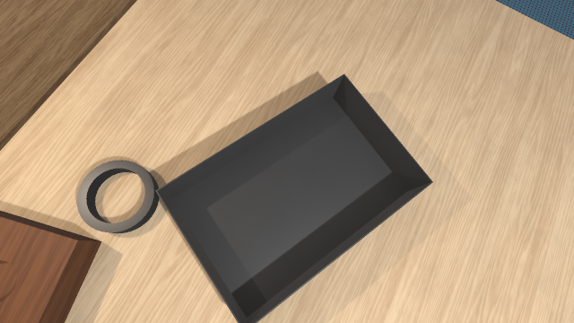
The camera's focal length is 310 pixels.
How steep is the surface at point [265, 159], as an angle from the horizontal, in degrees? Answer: about 0 degrees
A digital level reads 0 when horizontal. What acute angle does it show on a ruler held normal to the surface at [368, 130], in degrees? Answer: about 0 degrees
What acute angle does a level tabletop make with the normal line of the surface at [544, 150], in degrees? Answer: about 90 degrees
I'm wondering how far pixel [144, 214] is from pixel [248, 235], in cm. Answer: about 14.4 centimetres
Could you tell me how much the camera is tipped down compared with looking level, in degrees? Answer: about 73 degrees
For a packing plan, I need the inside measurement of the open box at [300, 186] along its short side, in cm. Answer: about 19.4 centimetres
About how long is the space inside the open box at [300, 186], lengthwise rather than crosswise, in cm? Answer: about 30.2 centimetres
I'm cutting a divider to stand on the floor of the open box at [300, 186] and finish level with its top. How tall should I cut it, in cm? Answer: about 7.0 centimetres
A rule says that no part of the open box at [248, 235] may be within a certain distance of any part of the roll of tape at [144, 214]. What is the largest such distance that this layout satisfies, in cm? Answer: about 1.6 centimetres
